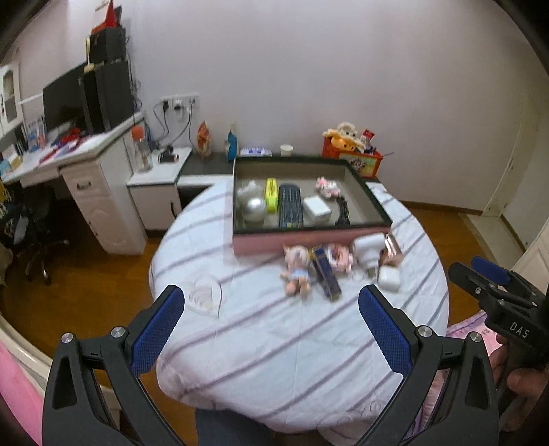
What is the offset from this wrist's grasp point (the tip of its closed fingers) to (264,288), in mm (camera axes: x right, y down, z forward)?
(-7, 57, 170)

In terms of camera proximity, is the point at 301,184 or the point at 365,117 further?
the point at 365,117

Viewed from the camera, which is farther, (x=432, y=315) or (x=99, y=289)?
(x=99, y=289)

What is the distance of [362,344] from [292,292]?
0.13 metres

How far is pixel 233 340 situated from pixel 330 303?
0.15 metres

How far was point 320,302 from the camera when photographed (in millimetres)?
290

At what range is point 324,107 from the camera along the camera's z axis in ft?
3.66

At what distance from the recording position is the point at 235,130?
118.5 centimetres

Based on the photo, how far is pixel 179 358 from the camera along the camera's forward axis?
8.65 inches

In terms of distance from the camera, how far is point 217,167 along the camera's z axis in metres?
1.13

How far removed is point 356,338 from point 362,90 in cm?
134.2

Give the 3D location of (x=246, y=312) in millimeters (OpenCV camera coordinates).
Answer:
(-32, 118, 270)

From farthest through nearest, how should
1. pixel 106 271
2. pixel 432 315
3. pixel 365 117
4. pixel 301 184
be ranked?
1. pixel 365 117
2. pixel 106 271
3. pixel 301 184
4. pixel 432 315

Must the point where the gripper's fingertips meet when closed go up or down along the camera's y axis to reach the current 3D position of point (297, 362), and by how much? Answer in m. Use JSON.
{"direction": "down", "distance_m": 0.136}

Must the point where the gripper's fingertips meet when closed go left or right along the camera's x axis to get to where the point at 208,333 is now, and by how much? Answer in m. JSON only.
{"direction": "left", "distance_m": 0.080}

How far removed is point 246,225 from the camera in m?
0.39

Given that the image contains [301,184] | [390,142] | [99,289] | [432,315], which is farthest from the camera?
[390,142]

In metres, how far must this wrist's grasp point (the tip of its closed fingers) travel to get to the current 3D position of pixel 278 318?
0.17

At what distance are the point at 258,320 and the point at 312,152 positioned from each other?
4.153 feet

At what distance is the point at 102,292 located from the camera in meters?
0.92

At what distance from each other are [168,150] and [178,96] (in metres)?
0.34

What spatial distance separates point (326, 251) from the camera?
33.1 cm

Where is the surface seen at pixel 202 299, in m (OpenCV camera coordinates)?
(-0.094, 0.105, 0.276)

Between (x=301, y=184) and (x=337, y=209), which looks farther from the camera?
(x=301, y=184)

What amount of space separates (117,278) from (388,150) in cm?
202.3

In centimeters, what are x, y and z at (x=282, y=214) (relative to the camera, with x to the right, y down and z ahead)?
(2.4, -2.0, 39.3)

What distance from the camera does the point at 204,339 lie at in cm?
23.7
